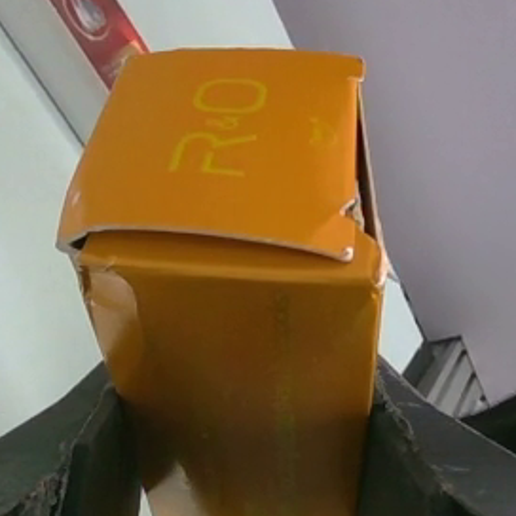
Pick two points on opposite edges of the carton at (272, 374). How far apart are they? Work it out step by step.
True size ≈ 3.8 cm
Edge pixels: (110, 374), (372, 374)
Size in pixels = 372 - 110 = 262 px
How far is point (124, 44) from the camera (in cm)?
45.1
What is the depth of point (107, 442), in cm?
10.6
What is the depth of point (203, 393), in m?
0.11
